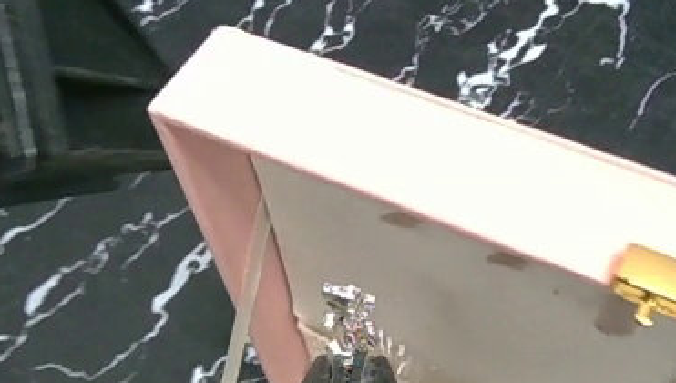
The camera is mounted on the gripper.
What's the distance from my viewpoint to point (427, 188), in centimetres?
Depth: 14.4 centimetres.
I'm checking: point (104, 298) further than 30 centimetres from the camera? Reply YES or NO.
YES.
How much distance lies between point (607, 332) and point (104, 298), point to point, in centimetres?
Roughly 31.6 centimetres.
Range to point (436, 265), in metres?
The camera is 0.190 metres from point (436, 265).
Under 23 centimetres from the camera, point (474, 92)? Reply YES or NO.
NO.
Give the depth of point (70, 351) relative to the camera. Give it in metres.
Somewhere near 0.418 metres.
